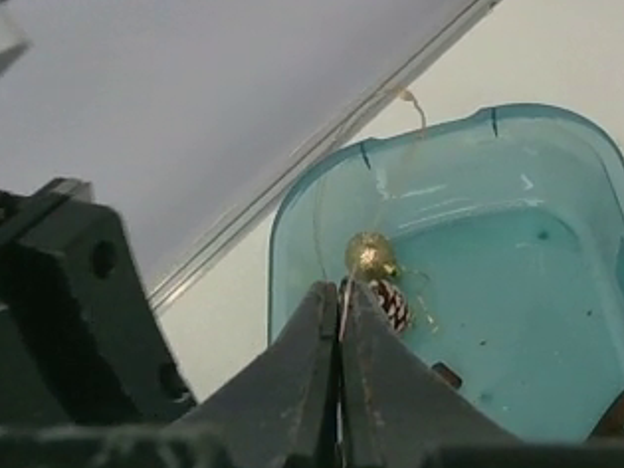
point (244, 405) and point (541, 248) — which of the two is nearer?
point (244, 405)

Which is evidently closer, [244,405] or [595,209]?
[244,405]

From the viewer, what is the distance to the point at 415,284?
595 millimetres

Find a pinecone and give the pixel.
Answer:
(393, 302)

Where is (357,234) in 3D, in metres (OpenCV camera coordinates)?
(0.036, 0.000, 0.608)

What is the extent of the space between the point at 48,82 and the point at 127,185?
0.409ft

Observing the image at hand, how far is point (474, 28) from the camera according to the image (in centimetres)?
72.3

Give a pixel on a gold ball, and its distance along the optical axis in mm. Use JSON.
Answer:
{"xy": [371, 254], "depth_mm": 591}

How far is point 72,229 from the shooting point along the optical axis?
16.0cm

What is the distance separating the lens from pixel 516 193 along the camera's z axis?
0.591 meters

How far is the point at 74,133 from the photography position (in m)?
0.615

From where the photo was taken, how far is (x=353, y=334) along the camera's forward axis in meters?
0.113

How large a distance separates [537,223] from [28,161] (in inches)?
15.54

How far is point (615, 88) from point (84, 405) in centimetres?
57.1

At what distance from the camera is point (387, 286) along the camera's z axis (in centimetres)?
56.9

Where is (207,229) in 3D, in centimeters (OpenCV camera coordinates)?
(-10.1, -0.5, 75.5)

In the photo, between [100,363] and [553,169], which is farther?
[553,169]

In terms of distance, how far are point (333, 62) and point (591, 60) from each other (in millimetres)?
239

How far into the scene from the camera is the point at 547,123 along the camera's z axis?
1.761ft
